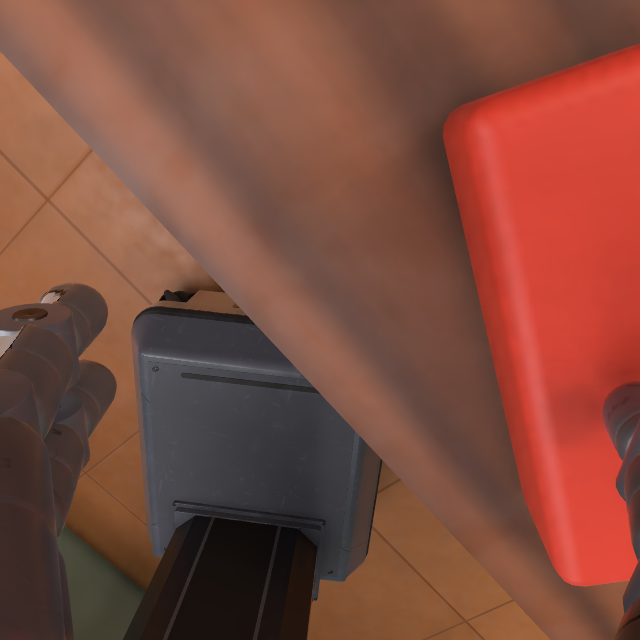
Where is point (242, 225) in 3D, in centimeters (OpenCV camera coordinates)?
(-3.0, -3.6, 17.9)

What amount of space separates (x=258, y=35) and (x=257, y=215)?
5.9 cm

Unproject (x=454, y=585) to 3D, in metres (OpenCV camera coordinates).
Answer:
(0.363, 0.716, 1.264)

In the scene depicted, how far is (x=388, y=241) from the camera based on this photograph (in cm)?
17.6

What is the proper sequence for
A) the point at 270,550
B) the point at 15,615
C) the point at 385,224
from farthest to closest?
the point at 270,550, the point at 385,224, the point at 15,615

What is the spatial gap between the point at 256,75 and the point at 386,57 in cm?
4.4

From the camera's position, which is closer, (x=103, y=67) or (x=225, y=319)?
(x=103, y=67)

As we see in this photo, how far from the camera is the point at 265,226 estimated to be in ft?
0.585

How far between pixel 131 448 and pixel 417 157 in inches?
47.69

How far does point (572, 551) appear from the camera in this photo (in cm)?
16.0

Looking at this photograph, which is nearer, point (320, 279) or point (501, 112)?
point (501, 112)

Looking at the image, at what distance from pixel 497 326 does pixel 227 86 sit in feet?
0.398

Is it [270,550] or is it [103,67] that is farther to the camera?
[270,550]

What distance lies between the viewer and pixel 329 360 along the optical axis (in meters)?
0.197

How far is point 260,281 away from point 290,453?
0.693m

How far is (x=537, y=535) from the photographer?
0.221 metres

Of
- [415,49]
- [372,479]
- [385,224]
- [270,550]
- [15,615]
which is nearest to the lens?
[15,615]

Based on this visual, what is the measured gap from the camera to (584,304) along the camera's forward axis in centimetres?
12.7

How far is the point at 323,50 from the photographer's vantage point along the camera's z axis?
0.155m

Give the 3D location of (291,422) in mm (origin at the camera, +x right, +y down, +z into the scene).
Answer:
(-49, 177, 807)

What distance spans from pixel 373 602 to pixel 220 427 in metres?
0.844

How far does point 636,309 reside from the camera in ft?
0.415

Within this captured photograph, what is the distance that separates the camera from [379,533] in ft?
4.004
